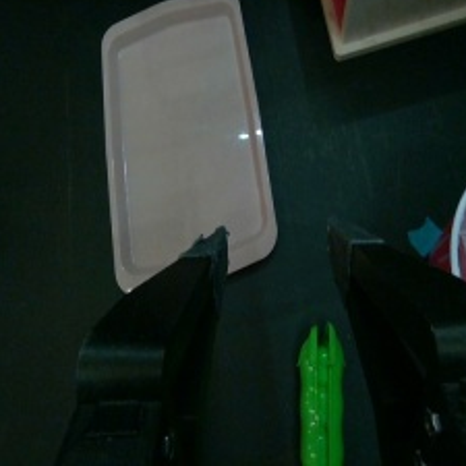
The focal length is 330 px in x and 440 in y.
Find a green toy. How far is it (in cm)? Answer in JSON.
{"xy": [319, 363], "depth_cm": 23.2}
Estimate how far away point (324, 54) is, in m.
0.312
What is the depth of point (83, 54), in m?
0.333
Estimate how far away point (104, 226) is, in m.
0.287
